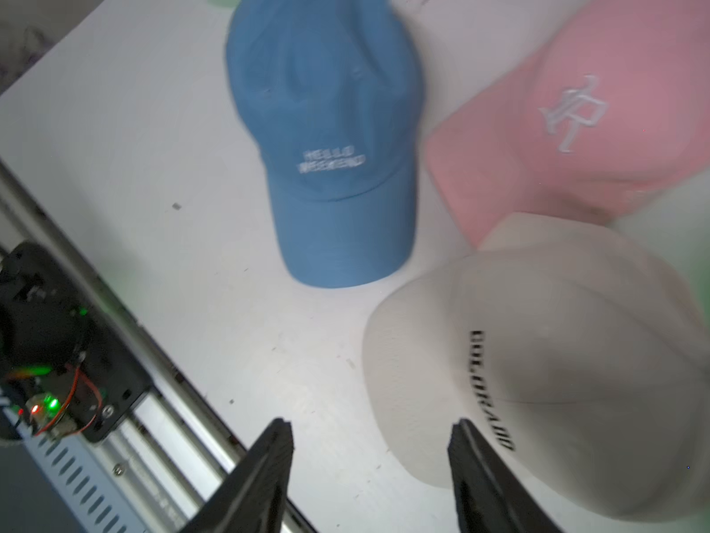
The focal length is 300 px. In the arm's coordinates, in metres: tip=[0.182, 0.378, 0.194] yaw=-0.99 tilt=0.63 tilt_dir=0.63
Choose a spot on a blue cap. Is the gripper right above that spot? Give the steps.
Blue cap: pixel (329, 138)
Where the gripper would land: (375, 358)
Gap right in the picture ≈ -0.034 m
Gap up in the picture ≈ 0.159 m
Picture right, in the arm's axes = (cos(yaw), sin(yaw)) = (cos(-0.99), sin(-0.99)) = (0.549, -0.836)
Picture up, in the arm's axes = (-sin(yaw), cos(yaw)) = (0.836, 0.549)
Move = gap right × picture right + gap up × picture up = -0.034 × (0.549, -0.836) + 0.159 × (0.836, 0.549) = (0.114, 0.116) m
Goal = tip + move = (0.182, 0.378) + (0.114, 0.116) = (0.296, 0.494) m
Length of the move = √(0.114² + 0.116²) = 0.163 m
Lined up (within 0.02 m)? 0.163 ≥ 0.02, so no
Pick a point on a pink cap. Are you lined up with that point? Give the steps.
Pink cap: pixel (605, 129)
Where the gripper would land: (375, 358)
Gap right in the picture ≈ 0.173 m
Gap up in the picture ≈ 0.167 m
Picture right, in the arm's axes = (cos(yaw), sin(yaw)) = (cos(-0.99), sin(-0.99)) = (0.549, -0.836)
Picture up, in the arm's axes = (-sin(yaw), cos(yaw)) = (0.836, 0.549)
Move = gap right × picture right + gap up × picture up = 0.173 × (0.549, -0.836) + 0.167 × (0.836, 0.549) = (0.235, -0.053) m
Goal = tip + move = (0.182, 0.378) + (0.235, -0.053) = (0.417, 0.325) m
Length of the move = √(0.235² + (-0.053)²) = 0.241 m
Lined up (within 0.02 m)? 0.241 ≥ 0.02, so no
